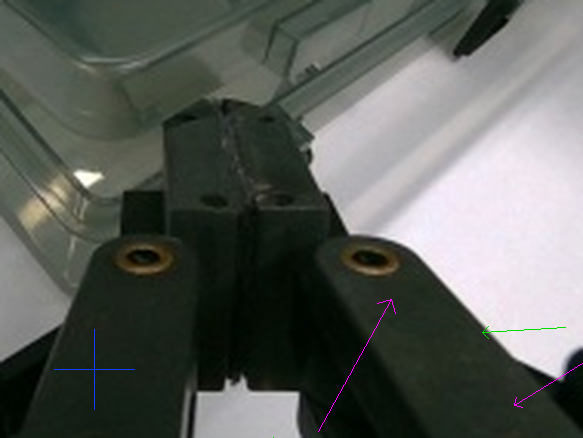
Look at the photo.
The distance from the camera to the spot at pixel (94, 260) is 70 mm.
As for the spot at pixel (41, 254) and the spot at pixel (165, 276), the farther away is the spot at pixel (41, 254).
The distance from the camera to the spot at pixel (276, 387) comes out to 86 mm.
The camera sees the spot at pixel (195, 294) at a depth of 66 mm.
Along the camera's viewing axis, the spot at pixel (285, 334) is 84 mm out.
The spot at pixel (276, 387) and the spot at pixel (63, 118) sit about 49 mm from each other.
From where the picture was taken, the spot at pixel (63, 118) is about 95 mm away.
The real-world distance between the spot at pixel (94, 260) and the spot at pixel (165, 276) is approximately 8 mm.
